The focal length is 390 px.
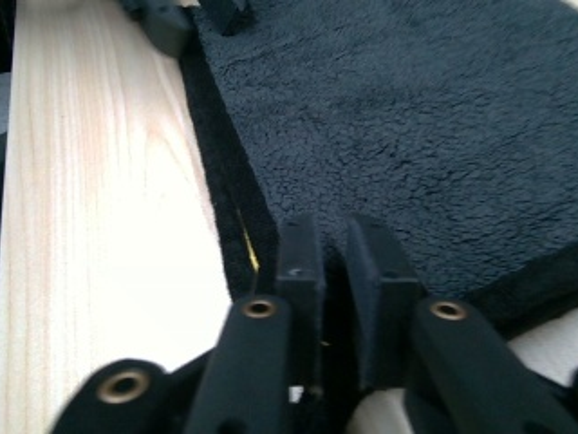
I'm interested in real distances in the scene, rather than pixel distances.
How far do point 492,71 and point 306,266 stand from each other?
0.135 m

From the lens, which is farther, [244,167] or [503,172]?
[244,167]

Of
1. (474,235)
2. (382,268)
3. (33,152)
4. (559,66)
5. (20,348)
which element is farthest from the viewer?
(33,152)

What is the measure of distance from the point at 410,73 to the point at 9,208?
0.587 feet

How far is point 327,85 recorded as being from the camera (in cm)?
16.7

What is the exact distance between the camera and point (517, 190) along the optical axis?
10.7 cm

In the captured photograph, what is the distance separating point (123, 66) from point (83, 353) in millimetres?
153

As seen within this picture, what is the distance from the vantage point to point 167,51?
18.3cm

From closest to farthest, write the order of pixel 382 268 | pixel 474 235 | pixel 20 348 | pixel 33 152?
pixel 382 268
pixel 474 235
pixel 20 348
pixel 33 152

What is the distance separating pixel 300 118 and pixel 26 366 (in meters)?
0.129

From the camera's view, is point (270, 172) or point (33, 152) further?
point (33, 152)

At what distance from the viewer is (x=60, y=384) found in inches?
4.78

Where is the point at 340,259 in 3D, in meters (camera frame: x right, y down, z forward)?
(0.013, 0.011, 0.100)

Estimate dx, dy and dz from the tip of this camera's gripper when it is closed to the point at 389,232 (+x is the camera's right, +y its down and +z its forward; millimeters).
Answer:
(13, -3, -25)

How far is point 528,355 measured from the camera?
0.086m

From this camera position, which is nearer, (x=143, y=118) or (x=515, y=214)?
(x=515, y=214)

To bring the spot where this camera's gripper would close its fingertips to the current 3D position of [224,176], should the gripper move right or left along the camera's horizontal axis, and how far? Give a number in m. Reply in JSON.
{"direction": "left", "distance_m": 0.033}

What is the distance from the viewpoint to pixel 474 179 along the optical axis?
11.4 cm

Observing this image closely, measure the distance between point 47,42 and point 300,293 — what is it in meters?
0.252

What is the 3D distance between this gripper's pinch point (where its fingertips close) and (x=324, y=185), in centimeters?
2.1

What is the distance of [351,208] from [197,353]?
6.2cm

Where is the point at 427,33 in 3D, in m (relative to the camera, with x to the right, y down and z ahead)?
(0.063, -0.084, 0.178)

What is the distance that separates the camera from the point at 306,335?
0.073 metres

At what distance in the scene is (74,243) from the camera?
15.0 centimetres

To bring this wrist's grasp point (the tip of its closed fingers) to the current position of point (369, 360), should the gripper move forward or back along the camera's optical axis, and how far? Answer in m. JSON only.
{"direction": "back", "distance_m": 0.038}

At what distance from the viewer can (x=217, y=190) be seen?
144mm

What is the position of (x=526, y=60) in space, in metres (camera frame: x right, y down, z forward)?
(0.098, -0.065, 0.161)
